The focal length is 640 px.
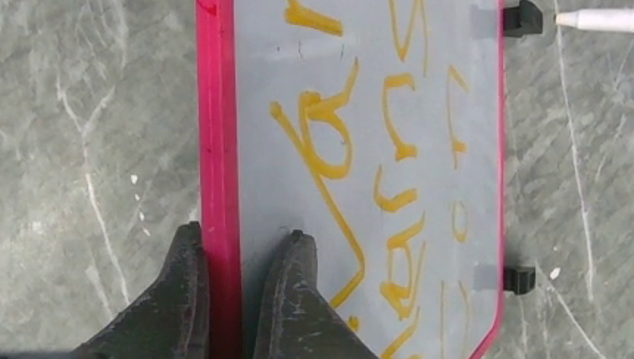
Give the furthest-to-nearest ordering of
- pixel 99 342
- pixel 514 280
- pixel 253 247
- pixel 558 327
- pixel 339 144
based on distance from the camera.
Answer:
pixel 558 327 → pixel 514 280 → pixel 339 144 → pixel 253 247 → pixel 99 342

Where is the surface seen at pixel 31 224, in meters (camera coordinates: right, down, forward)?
(-0.151, 0.024, 0.327)

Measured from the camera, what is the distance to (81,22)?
327 millimetres

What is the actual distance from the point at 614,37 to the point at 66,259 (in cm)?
35.5

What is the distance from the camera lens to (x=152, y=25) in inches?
13.23

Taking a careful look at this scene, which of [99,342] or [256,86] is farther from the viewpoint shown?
[256,86]

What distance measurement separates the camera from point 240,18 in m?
0.13

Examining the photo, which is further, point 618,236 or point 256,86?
point 618,236

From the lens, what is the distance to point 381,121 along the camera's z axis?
7.81 inches

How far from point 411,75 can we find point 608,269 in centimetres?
26.5

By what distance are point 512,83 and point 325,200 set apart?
0.27m

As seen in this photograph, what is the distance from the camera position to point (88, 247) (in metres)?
0.34

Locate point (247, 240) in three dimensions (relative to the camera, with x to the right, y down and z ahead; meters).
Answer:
(-0.014, 0.012, 0.130)

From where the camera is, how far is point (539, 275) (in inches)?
15.93

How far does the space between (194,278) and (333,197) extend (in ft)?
0.21

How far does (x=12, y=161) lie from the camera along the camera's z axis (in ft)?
1.06

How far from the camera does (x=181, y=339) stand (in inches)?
3.33

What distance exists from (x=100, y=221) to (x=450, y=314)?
0.19 meters

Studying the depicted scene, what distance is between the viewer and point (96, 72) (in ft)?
1.08

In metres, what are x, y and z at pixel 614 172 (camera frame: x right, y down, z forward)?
(0.188, -0.004, 0.414)

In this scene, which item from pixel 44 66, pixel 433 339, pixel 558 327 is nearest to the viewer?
pixel 433 339

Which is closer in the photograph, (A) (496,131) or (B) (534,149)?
(A) (496,131)

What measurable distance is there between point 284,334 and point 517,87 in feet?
1.12
